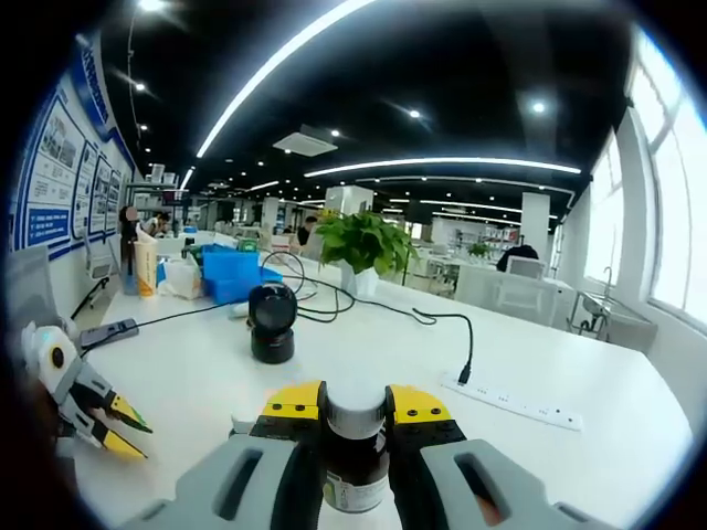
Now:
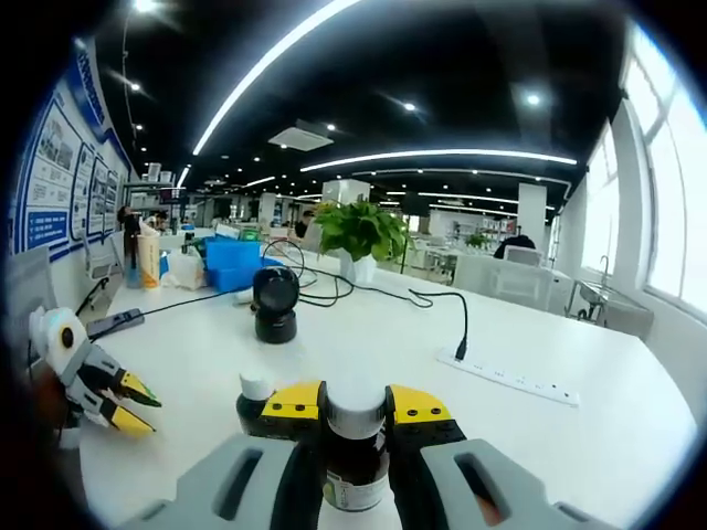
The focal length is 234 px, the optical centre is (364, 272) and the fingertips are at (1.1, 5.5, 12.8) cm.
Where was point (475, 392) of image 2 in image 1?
[480, 417]
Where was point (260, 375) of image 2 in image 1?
[256, 398]
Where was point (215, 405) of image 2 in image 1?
[210, 428]
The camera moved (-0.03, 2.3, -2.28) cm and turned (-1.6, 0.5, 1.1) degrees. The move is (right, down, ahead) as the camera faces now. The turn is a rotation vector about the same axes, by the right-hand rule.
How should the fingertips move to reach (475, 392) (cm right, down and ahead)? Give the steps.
Match in image 1: (480, 417)
Lens distortion: too large to triangulate
Depth by eye ~ 29.6 cm
Right of the camera ~ 17.1 cm
Down from the camera ~ 18.6 cm
From the fingertips = (right, down, depth) - fingertips = (17.1, 18.6, 29.6) - (1.1, 5.5, 12.8) = (16.0, 13.1, 16.8) cm
Between the fingers? no
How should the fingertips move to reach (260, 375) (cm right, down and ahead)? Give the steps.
Match in image 1: (256, 398)
Lens distortion: too large to triangulate
Depth by eye ~ 16.6 cm
Right of the camera ~ -8.6 cm
Down from the camera ~ 8.6 cm
From the fingertips = (right, down, depth) - fingertips = (-8.6, 8.6, 16.6) - (1.1, 5.5, 12.8) = (-9.7, 3.1, 3.8) cm
Between the fingers? no
